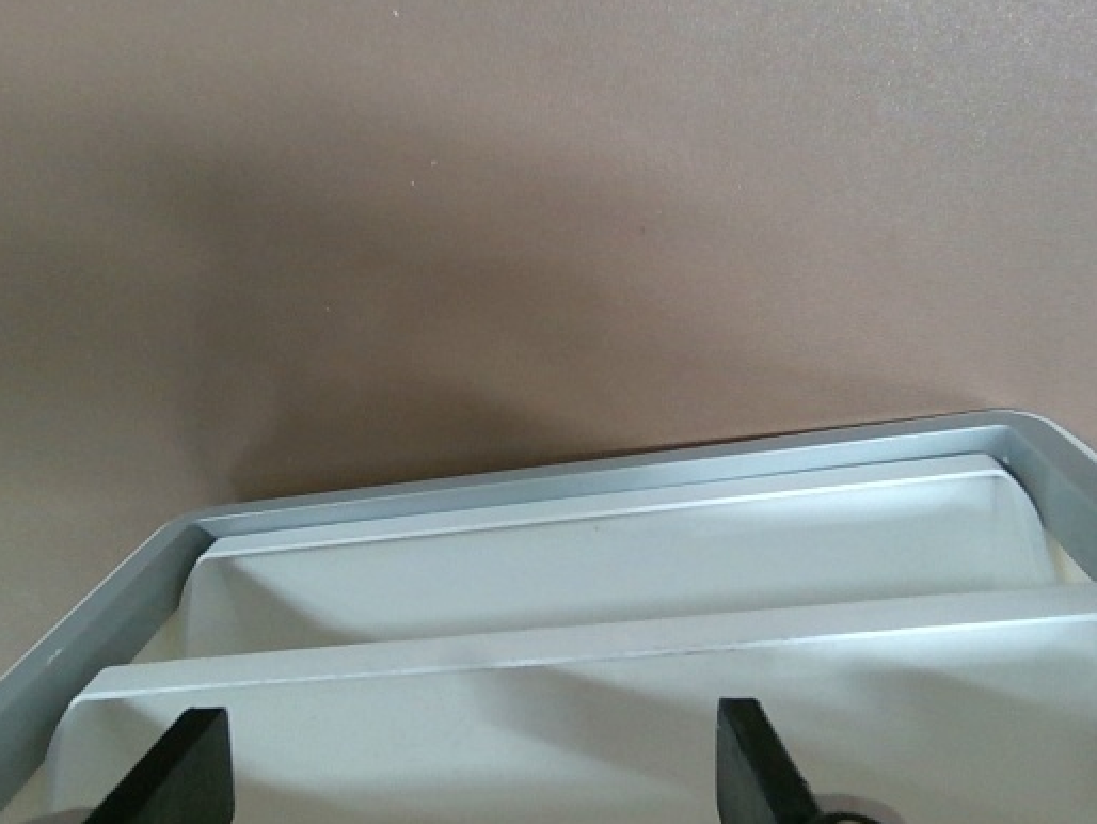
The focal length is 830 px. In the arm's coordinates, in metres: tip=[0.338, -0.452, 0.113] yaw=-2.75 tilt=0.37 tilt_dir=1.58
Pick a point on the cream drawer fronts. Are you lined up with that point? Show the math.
Cream drawer fronts: at (611, 669)
Where the gripper would land: (544, 473)
Gap right in the image: about 0.026 m
Gap up in the image: about -0.006 m
Image right, in the arm's axes = (cos(yaw), sin(yaw)) = (cos(-2.75), sin(-2.75)) = (-0.924, -0.382)
Image up, in the arm's axes = (-sin(yaw), cos(yaw)) = (0.382, -0.924)
Move = gap right * image right + gap up * image up = 0.026 * (-0.924, -0.382) + (-0.006) * (0.382, -0.924) = (-0.026, -0.004) m
New position = tip + move = (0.338, -0.452) + (-0.026, -0.004) = (0.312, -0.456) m
Length of the move = sqrt((-0.026)^2 + (-0.004)^2) = 0.026 m
Lined up (within 0.02 m)? 0.026 >= 0.02, so no
